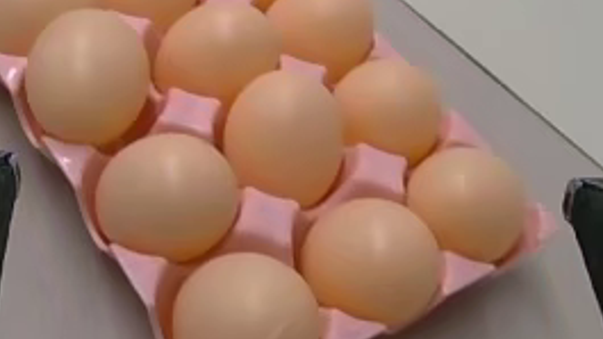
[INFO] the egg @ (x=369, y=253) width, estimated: 3.9 cm
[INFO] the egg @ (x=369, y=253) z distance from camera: 25.2 cm
